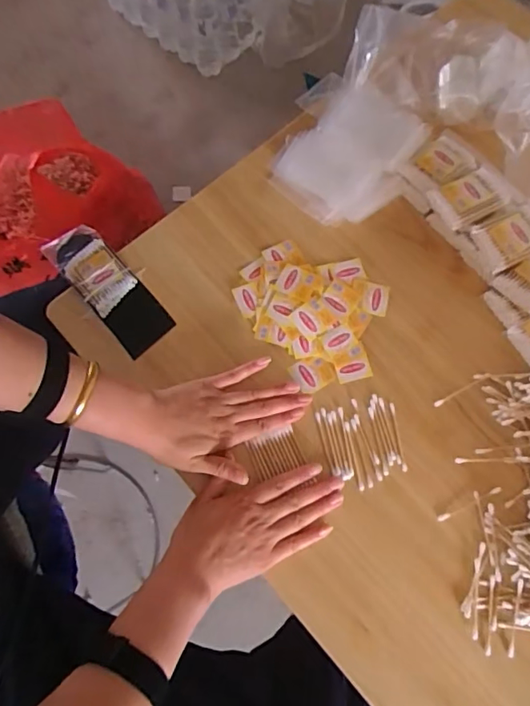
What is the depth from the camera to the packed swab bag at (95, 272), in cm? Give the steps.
Edge pixels: (62, 235), (121, 300)
Real size across the line of sight ≈ 10.4 cm
Size in pixels = √((121 − 62)² + (300 − 235)²) = 88 px
Focal length ≈ 510 px
Depth = focal length × real size ÷ size in pixels = 510 × 10.4 ÷ 88 = 60.3 cm
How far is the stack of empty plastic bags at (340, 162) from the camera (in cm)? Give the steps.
Edge pixels: (405, 111), (308, 214)
Real size across the line of sight ≈ 17.1 cm
Size in pixels = √((405 − 308)² + (214 − 111)²) = 141 px
Depth = focal length × real size ÷ size in pixels = 510 × 17.1 ÷ 141 = 61.9 cm
